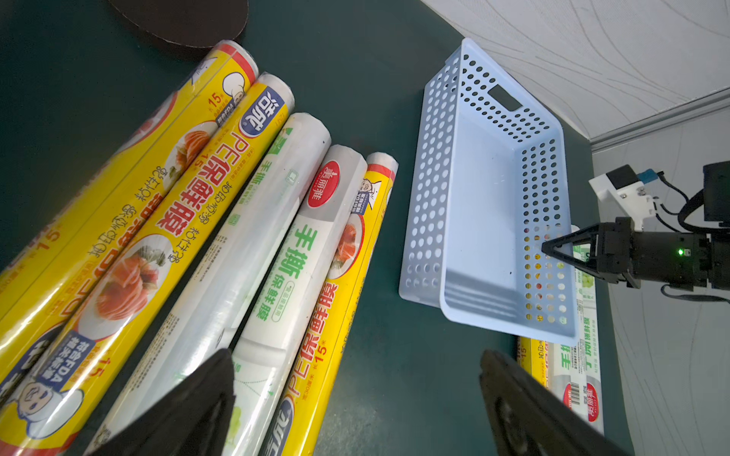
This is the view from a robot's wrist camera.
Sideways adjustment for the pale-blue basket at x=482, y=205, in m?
It comes to 0.201 metres right.
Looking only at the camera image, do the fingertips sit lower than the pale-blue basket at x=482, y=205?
Yep.
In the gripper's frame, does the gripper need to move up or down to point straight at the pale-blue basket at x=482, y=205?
It's down.
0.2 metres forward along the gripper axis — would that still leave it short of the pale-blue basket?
yep
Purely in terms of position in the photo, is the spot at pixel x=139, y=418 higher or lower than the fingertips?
In the photo, the spot at pixel x=139, y=418 appears lower than the fingertips.
